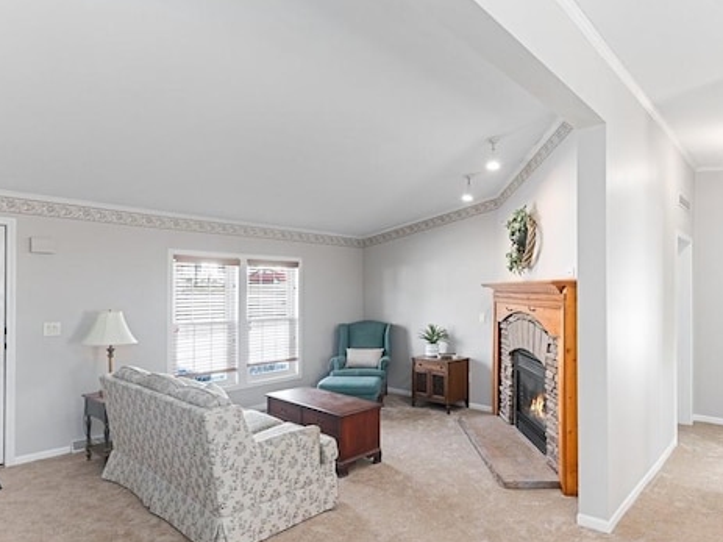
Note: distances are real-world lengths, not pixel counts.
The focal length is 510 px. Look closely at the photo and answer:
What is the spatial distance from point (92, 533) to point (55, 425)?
1.84 m

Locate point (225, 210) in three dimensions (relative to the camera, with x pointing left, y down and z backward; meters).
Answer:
(1.38, -0.62, -5.42)

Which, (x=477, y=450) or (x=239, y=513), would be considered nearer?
(x=239, y=513)

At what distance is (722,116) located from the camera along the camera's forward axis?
3.49 metres

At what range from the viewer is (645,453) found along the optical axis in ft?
11.3

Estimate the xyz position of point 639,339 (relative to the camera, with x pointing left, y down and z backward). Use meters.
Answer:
(-1.91, 0.47, -3.32)

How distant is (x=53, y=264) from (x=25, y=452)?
1574 mm

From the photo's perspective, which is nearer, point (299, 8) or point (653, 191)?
point (299, 8)

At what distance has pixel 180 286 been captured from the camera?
5557 millimetres

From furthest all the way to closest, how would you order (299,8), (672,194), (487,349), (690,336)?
(487,349) > (690,336) > (672,194) > (299,8)

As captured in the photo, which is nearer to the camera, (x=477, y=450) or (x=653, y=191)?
(x=653, y=191)

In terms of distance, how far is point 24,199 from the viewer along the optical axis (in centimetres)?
446

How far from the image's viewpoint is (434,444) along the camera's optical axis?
15.1 ft

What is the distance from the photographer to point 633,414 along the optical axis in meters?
3.19

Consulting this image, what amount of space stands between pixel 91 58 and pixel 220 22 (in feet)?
2.44

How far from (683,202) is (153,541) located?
4948mm

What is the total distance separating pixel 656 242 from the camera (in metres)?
3.73

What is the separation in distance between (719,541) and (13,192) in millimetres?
5543

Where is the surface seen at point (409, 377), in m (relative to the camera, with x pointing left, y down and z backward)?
(-0.66, 1.43, -6.75)

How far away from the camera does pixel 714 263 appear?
4.91 metres

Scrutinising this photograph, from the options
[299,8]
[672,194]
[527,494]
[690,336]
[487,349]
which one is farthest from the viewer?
[487,349]

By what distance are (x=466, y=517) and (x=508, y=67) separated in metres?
2.57

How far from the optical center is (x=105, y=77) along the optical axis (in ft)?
9.73
